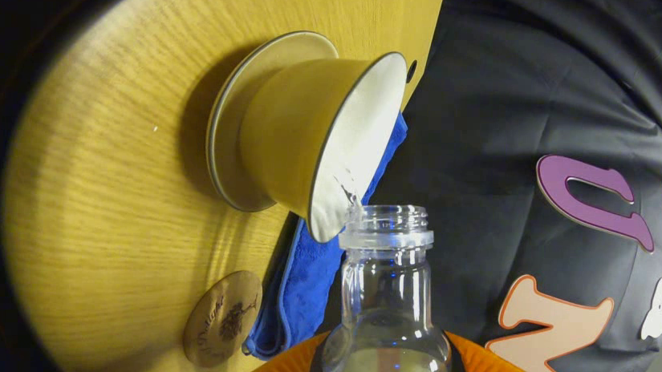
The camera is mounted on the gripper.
In terms of distance from the camera, does the surface at [550, 305] exceed the surface at [392, 224]? Answer yes or no. Yes.
Give me the range from the camera to the surface at [589, 161]. (Unit: inches) Reply in plain English. Close to 15.2 inches.
How far is the surface at [536, 100] from me, looking through this camera in inches? Reply in plain English. About 18.6 inches from the camera.
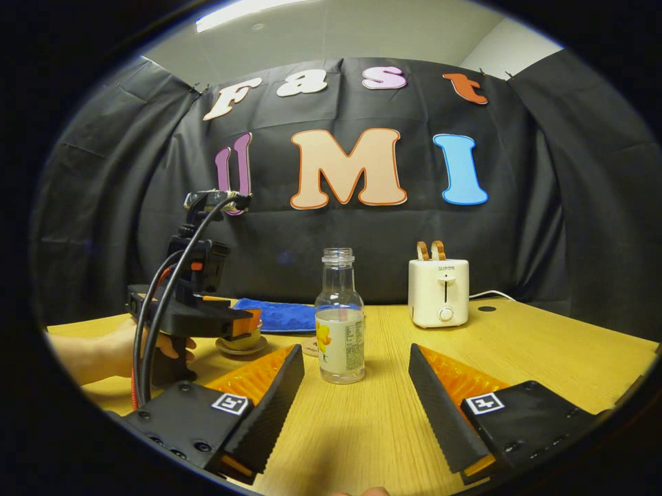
Give me the range from the camera to the surface at [489, 159]. (Unit: inches) Reply in plain English. Close to 22.0 inches.
How far is the surface at [363, 186] from me, looking through this camera in inches? Reply in plain English. About 25.4 inches from the camera.
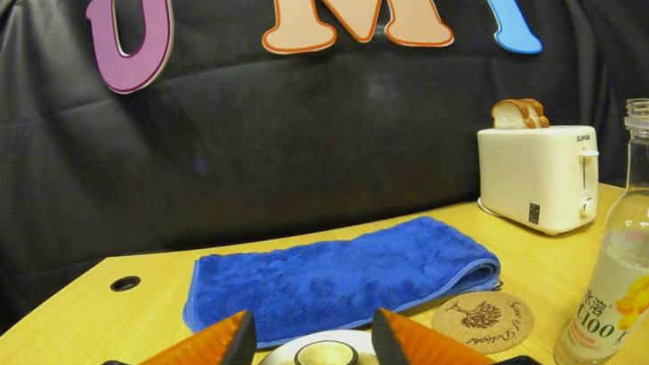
Give me the range from the camera to the blue towel at [340, 277]. (Unit: inches) Reply in plain English. Close to 10.1 inches.
How far is the table at [100, 322] from me, looking through this camera in inches? Reply in plain English. About 8.3 inches from the camera.
